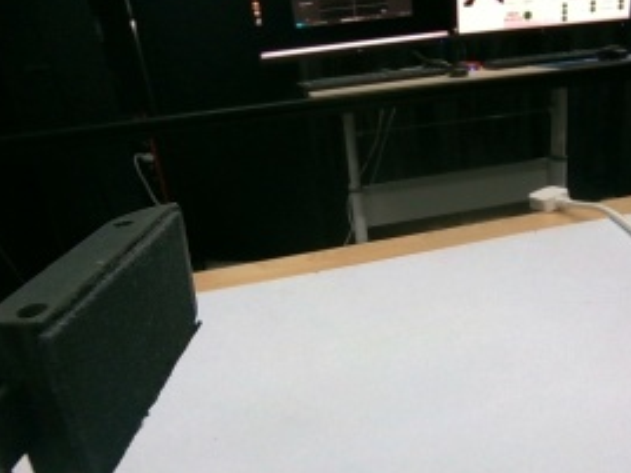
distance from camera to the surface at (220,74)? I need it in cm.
I'd estimate 204.9 cm.
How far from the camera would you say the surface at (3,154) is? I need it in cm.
Close to 115.6 cm.
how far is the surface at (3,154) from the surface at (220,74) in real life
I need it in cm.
I get 104.2 cm.
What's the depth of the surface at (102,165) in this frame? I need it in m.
Depth: 1.494 m.
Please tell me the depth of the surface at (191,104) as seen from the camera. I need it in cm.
About 211.6 cm.
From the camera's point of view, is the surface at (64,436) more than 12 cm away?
No
